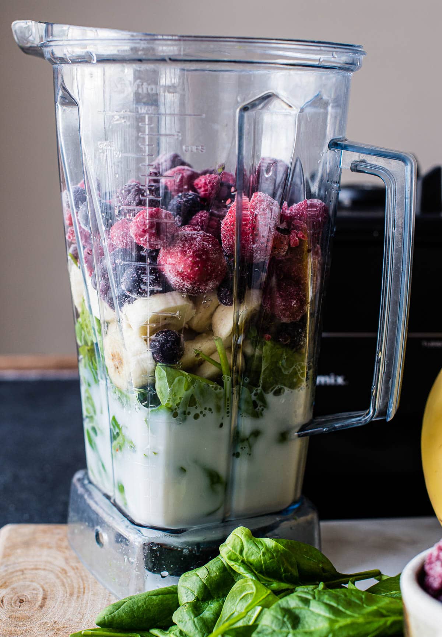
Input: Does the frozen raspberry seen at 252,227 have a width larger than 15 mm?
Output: Yep.
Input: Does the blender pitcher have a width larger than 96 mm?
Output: Yep.
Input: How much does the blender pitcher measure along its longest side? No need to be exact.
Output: About 274 mm, I think.
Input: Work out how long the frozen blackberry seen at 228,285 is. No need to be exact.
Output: Roughly 22 mm.
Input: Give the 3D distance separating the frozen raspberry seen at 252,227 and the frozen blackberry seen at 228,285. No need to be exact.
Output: I get 32 mm.
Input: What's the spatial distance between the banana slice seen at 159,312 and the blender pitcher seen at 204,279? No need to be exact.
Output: About 29 mm, straight-line.
